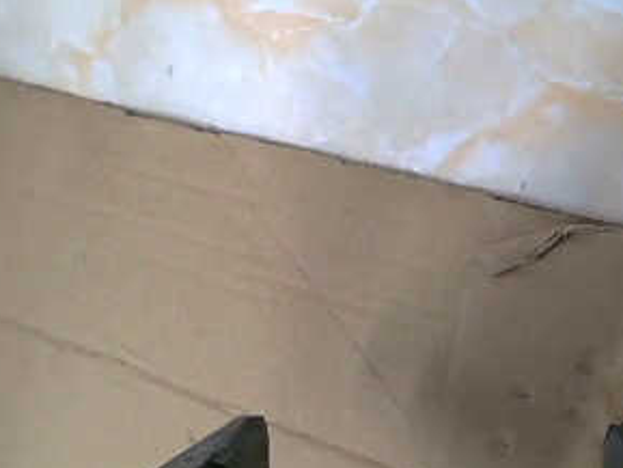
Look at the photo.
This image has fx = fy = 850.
### How much distance lies between the surface at <229, 326> and the surface at <229, 234>, point to point?
21 mm

### Estimate the real-world distance between the surface at <80, 339> and the surface at <527, 93>.
127 mm

### From where this photo was taken, how far away is the surface at <527, 93>?
152 mm

### Guess how far the surface at <229, 326> is from the lens.
192 mm

### How far away does the surface at <197, 253> sit from the point where this was shot?
197 mm

### Checking: how far is the surface at <229, 234> from my camera right now?
191 mm

### Distance, the surface at <511, 400> to the surface at <363, 216>?
47 mm

